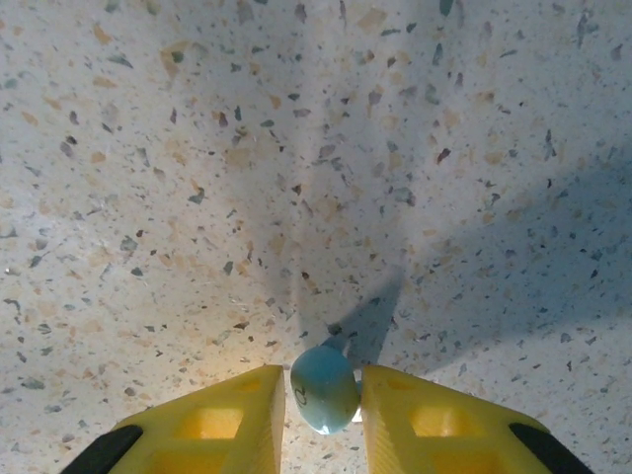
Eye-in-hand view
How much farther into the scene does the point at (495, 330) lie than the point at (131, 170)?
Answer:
3.3 centimeters.
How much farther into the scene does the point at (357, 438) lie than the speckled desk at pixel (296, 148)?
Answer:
3.5 centimeters.
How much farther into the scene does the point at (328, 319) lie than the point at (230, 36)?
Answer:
2.7 centimeters.
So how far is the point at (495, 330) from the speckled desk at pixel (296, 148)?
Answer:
7.5 centimeters.
